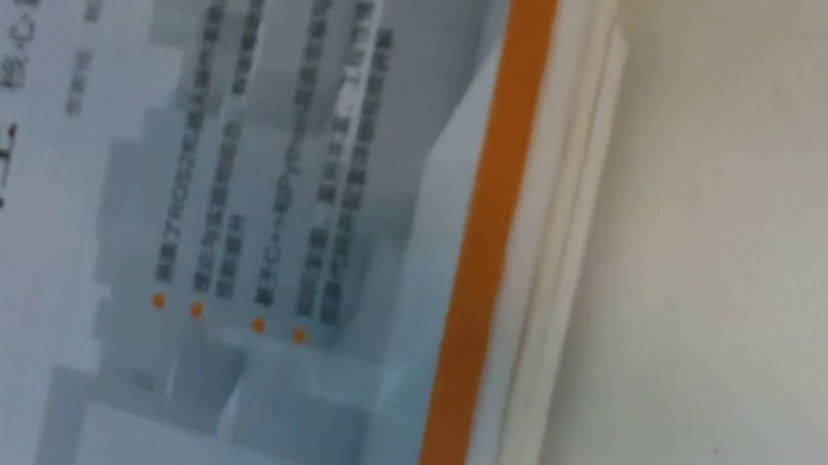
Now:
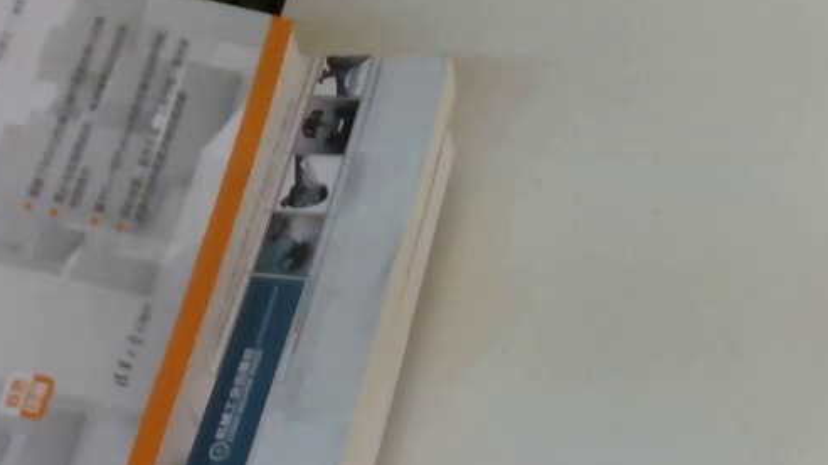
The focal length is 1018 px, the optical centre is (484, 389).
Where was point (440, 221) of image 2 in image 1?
[607, 167]
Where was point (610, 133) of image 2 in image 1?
out of view
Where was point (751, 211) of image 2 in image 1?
out of view
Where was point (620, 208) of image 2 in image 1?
out of view
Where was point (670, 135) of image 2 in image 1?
out of view
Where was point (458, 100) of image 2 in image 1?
out of view
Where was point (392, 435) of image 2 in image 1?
out of view
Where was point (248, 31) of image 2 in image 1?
out of view
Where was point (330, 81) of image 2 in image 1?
out of view
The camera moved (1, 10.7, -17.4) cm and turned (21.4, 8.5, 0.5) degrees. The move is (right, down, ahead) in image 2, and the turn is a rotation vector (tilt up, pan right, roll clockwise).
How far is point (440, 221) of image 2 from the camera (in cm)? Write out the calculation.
In image 1: (607, 167)
Lens distortion: small
With the camera's turn undone = (607, 167) rotated by (-21.4, -8.5, -0.5) degrees = (453, 553)
Disparity in y = 553 − 221 = 332 px
Pixels from centre = 553 − 389 = 164 px
Depth = (focal length × move down − pixels from centre × move ahead) ÷ disparity = (1018 × 10.7 − 164 × (-17.4)) ÷ 332 = (10892.6 − (-2853.6)) ÷ 332 = 13746.2 ÷ 332 = 41.4 cm
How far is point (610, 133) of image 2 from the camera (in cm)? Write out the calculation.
In image 1: out of view, so can't triangulate
Depth by eye ≈ 41.6 cm
